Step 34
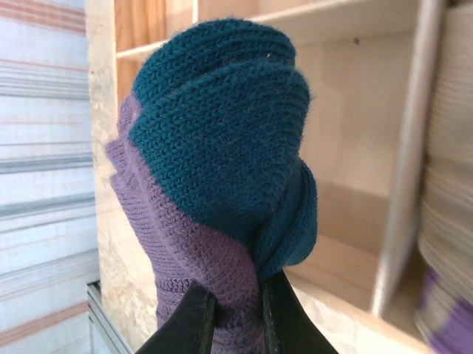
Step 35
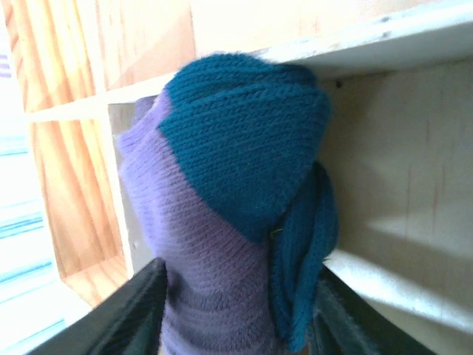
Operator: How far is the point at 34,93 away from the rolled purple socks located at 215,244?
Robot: 0.175 metres.
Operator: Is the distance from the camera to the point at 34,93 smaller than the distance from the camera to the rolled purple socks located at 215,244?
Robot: No.
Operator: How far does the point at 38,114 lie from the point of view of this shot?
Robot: 0.169 metres.
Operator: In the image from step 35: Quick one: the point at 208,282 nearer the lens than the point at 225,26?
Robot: Yes.
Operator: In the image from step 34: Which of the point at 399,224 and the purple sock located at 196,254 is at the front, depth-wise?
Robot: The purple sock located at 196,254.
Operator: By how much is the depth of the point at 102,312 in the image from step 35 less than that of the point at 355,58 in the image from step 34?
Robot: 0.083 metres.
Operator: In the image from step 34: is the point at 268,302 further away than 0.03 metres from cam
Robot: Yes.
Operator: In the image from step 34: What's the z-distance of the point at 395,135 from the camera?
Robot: 0.134 metres.
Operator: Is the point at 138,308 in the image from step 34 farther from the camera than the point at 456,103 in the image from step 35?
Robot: Yes.
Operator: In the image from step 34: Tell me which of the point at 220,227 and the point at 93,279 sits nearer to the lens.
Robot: The point at 220,227.
